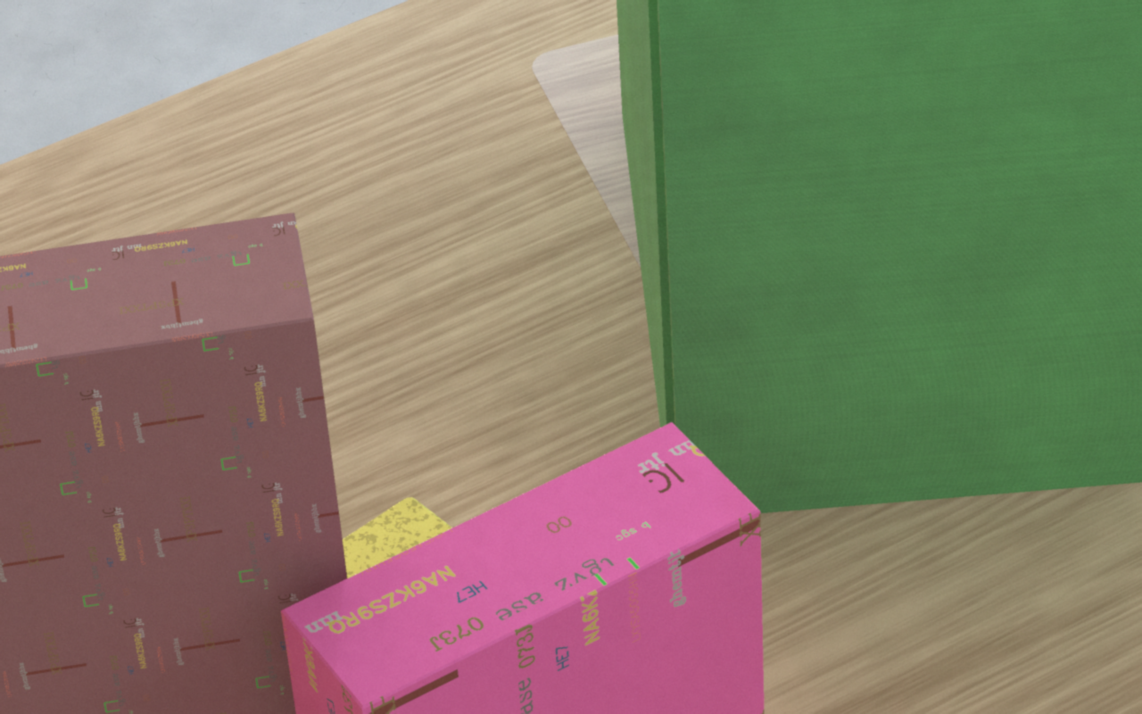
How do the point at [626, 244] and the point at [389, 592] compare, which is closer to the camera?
point at [389, 592]

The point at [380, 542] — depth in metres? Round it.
1.5

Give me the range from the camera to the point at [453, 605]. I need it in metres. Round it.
1.2

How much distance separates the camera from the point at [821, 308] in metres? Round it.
1.5

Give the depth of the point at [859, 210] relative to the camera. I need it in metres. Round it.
1.4

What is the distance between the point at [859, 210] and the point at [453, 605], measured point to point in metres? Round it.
0.3

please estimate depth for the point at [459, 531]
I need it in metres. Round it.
1.3

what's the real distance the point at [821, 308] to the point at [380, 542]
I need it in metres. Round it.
0.2

